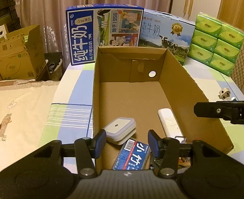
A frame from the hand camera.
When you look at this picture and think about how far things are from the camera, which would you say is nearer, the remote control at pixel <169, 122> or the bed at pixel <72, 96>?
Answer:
The remote control.
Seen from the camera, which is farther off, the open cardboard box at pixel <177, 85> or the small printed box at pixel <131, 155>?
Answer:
The open cardboard box.
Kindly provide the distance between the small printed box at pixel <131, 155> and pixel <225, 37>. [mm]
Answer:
653 mm.
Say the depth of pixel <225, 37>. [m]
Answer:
0.46 m.
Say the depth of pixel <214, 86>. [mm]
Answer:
488 mm.
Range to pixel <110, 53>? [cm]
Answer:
38 cm.
